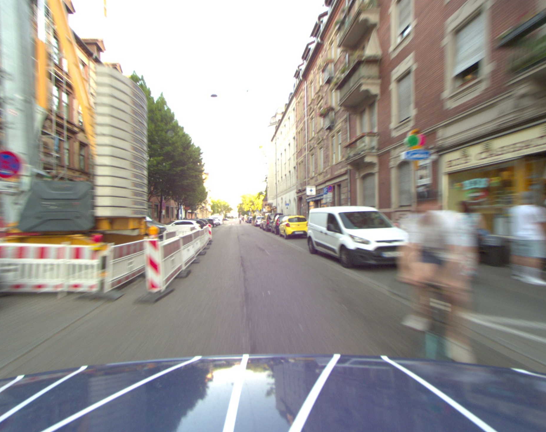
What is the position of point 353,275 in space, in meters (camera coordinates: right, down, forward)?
(2.11, 1.59, 7.43)

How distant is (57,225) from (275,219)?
68.5 feet

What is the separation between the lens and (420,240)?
2.73 metres

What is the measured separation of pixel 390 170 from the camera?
1299 cm

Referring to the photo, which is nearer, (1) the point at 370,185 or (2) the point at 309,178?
(1) the point at 370,185

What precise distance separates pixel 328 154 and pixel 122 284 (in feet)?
58.6

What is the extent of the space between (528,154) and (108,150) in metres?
10.5

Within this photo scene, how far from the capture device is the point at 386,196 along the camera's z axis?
43.6 feet

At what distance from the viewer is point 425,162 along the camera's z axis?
10.2m

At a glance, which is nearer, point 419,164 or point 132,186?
point 132,186

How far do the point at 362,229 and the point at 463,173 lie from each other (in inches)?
132

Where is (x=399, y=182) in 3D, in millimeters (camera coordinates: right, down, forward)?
(5513, -1440, 12578)

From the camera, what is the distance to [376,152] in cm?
1417

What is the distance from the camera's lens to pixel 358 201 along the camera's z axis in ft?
53.2

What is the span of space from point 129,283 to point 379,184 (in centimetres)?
1200

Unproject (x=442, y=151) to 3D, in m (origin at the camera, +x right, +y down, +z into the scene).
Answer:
(5.62, -2.15, 9.72)

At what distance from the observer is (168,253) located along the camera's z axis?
6039mm

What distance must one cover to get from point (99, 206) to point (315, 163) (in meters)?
20.2

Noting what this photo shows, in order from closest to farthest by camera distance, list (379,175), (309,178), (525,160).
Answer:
(525,160) → (379,175) → (309,178)

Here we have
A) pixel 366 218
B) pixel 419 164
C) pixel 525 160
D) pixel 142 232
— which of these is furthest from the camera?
pixel 419 164

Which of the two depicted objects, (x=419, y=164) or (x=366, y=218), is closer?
(x=366, y=218)

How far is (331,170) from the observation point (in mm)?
20290

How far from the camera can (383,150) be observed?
44.4 feet
